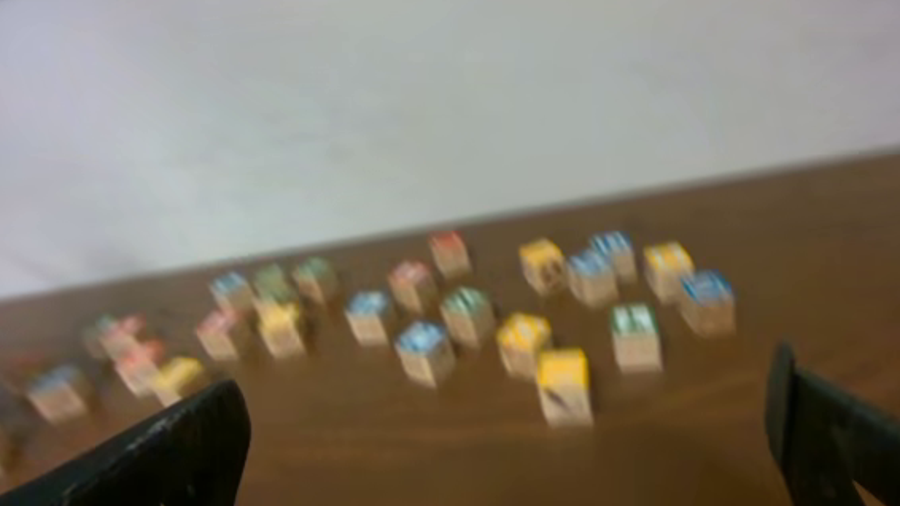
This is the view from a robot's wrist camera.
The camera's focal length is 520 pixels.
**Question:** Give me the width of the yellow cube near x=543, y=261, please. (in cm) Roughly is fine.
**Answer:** approx. 4 centimeters

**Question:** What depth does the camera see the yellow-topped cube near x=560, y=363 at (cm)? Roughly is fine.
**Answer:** approx. 34 centimeters

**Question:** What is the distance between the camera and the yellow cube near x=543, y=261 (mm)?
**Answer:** approx. 462 millimeters

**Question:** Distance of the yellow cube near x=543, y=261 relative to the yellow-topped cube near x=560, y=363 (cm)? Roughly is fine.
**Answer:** approx. 14 centimeters

